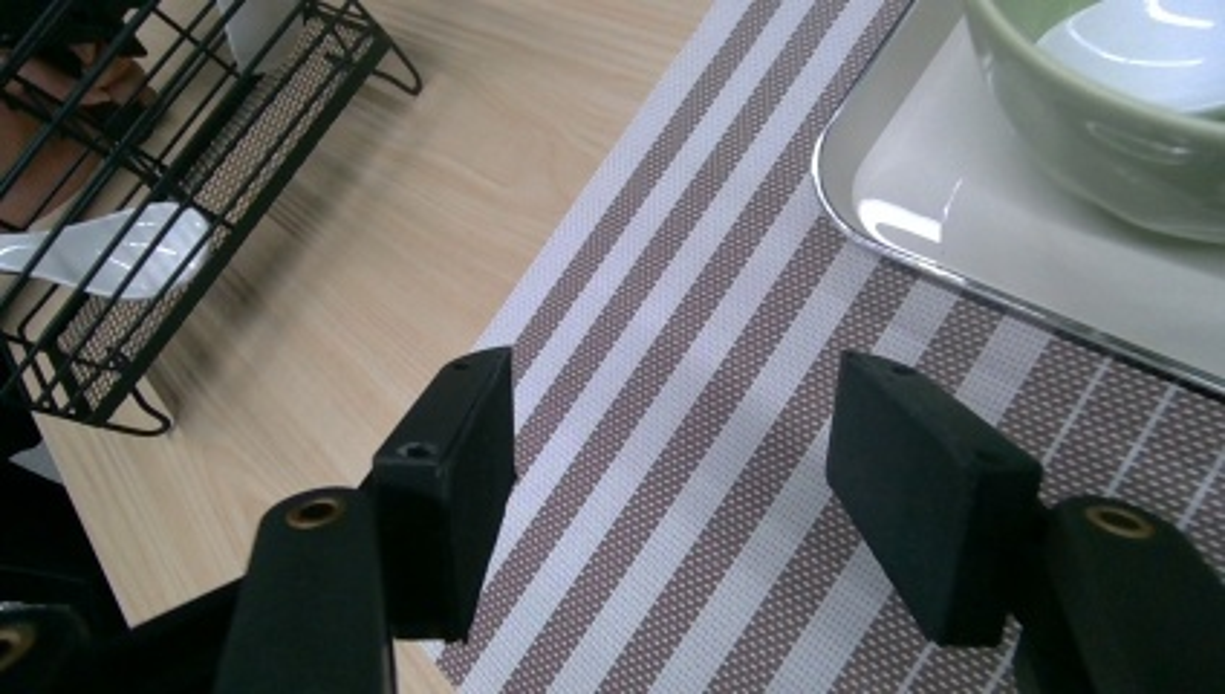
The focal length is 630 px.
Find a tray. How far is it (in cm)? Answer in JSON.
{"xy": [937, 195], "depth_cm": 17.2}
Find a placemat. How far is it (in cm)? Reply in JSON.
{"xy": [686, 579], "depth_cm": 16.7}
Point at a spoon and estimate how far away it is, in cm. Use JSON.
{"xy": [82, 241], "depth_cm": 24.8}
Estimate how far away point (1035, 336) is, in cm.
15.3
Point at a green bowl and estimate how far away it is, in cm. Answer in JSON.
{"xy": [1128, 151], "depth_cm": 10.6}
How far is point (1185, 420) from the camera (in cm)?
13.5
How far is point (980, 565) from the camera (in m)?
0.070
